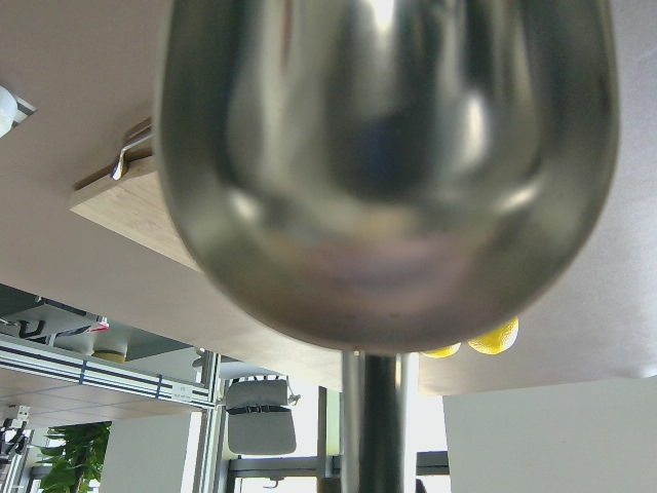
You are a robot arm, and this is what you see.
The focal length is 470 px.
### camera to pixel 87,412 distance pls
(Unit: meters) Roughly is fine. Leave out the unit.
1.55

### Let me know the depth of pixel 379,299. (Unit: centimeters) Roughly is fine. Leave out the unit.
9

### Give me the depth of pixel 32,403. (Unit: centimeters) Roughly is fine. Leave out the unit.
140

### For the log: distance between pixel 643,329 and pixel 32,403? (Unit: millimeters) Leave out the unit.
1553

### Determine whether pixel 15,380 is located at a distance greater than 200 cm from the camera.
No

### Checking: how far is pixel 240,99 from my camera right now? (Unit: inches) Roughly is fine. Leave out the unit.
4

